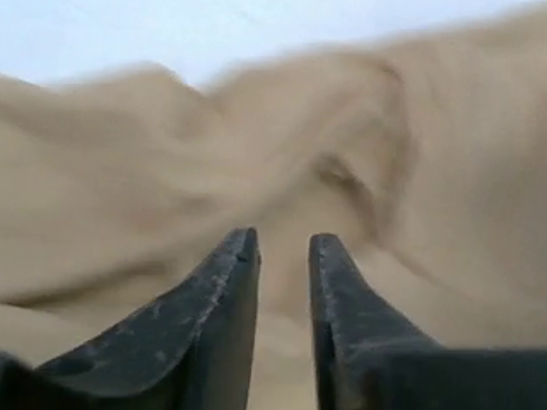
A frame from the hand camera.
Depth reading at the rumpled tan cloth t-shirt @ (508,166), in centimeters? Round it.
34

Check which of the surface at (448,38) and the surface at (115,344) is farther from the camera.
surface at (448,38)

What's the distance from my viewpoint to the surface at (110,99), in centimeters? Round it.
31

